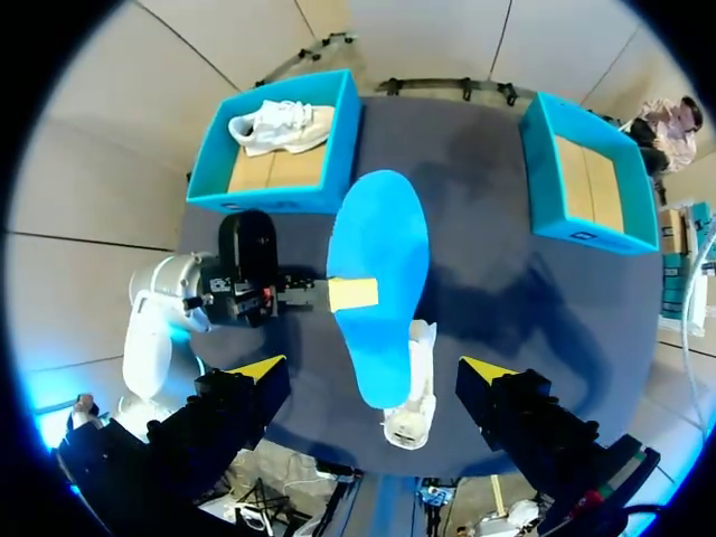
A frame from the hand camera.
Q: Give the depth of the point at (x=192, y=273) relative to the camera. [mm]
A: Approx. 199 mm.
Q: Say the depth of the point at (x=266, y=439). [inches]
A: Approx. 20.5 in.
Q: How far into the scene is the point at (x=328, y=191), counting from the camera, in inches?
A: Approx. 14.7 in.
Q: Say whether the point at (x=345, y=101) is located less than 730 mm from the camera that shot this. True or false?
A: True.
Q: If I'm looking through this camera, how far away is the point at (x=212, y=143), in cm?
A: Approx. 42.9 cm.
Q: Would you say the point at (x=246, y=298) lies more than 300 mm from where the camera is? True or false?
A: False.
